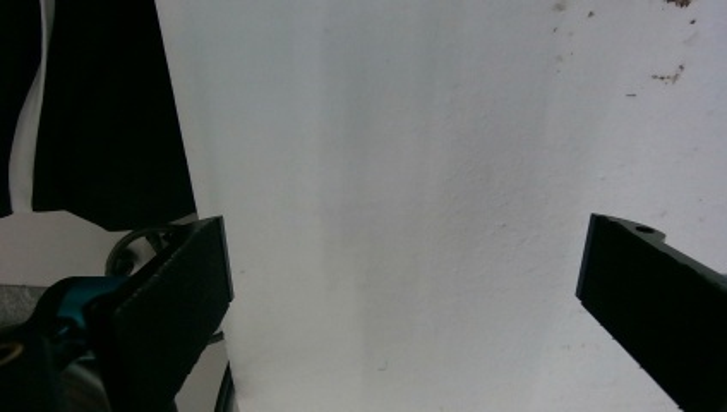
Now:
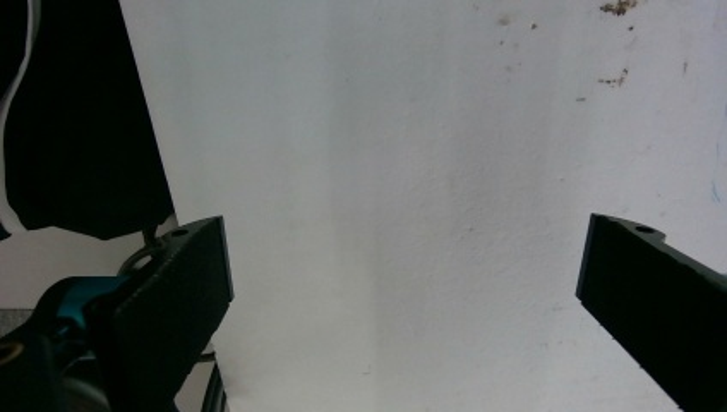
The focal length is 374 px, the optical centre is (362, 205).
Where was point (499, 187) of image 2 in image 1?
[537, 183]
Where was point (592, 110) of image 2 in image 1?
[641, 107]
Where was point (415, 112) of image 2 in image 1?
[458, 99]
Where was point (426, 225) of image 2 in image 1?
[457, 219]
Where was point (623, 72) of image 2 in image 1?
[678, 69]
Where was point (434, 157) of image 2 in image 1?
[473, 147]
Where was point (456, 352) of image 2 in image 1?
[476, 351]
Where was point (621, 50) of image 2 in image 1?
[679, 45]
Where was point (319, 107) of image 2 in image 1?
[357, 87]
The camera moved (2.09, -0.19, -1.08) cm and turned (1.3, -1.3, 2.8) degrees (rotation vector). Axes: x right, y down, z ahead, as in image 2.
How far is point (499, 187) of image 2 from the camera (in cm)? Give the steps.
In image 1: (537, 183)
Lens distortion: small
Without the rotation = (537, 183) rotated by (-1.3, 1.3, -2.8) degrees = (546, 182)
Shift in x = 546 - 499 = 47 px
Pixels from centre = 546 - 362 = 184 px
Depth = (focal length * move right - pixels from centre * move ahead) / shift = (374 * 2.09 - 184 * (-1.08)) / 47 = (781.66 - (-198.72)) / 47 = 980.38 / 47 = 20.9 cm
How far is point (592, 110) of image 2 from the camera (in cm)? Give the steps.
In image 1: (641, 107)
Lens distortion: small
Without the rotation = (641, 107) rotated by (-1.3, 1.3, -2.8) degrees = (648, 101)
Shift in x = 648 - 592 = 56 px
Pixels from centre = 648 - 362 = 286 px
Depth = (focal length * move right - pixels from centre * move ahead) / shift = (374 * 2.09 - 286 * (-1.08)) / 56 = (781.66 - (-308.88)) / 56 = 1090.54 / 56 = 19.5 cm
